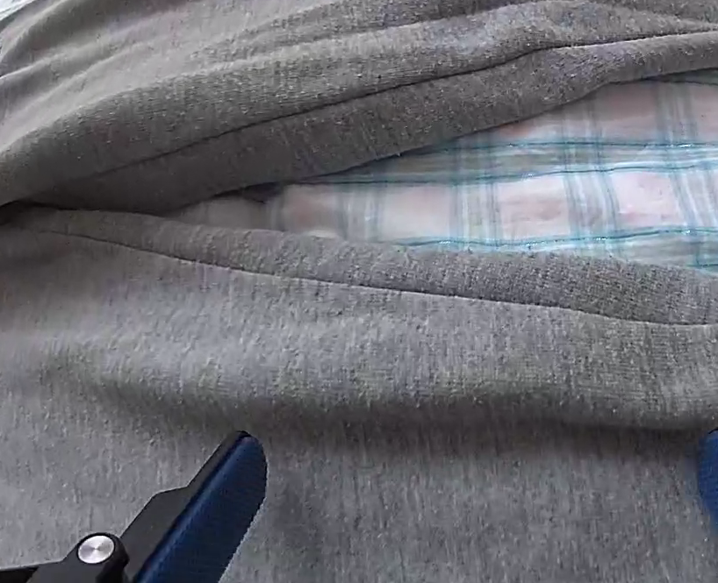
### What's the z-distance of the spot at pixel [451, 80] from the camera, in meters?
Roughly 0.150 meters from the viewpoint.

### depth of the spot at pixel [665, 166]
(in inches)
The camera is 5.4 inches from the spot at pixel [665, 166].

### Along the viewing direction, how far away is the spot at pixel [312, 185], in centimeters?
Close to 16.5 centimeters.

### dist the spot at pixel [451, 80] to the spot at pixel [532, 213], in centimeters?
~4.7 centimeters

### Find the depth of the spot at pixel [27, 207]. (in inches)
Roughly 7.0 inches from the viewpoint.

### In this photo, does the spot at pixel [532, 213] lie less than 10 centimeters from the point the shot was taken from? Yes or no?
no

